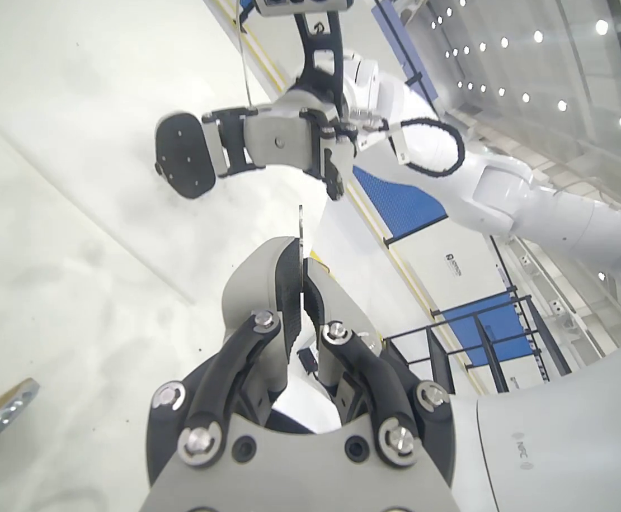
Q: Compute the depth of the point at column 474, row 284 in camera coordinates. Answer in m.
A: Approximately 3.98 m
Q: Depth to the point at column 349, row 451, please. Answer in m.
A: Approximately 0.06 m
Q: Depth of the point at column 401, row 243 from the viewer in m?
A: Approximately 3.89 m
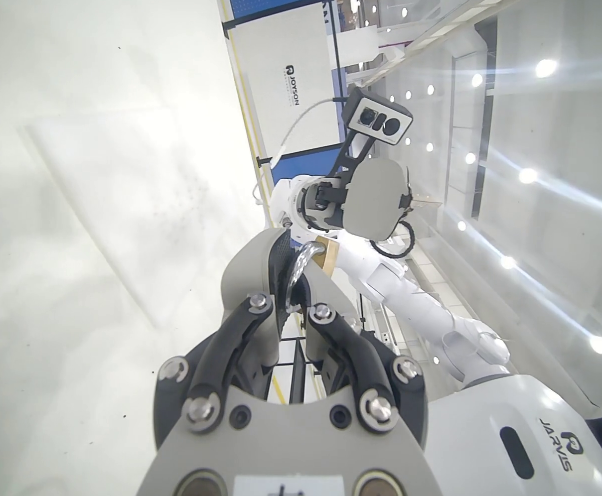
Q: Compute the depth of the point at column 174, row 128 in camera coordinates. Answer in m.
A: Approximately 0.31 m
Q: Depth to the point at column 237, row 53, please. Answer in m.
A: Approximately 2.65 m
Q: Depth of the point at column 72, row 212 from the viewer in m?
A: Approximately 0.17 m
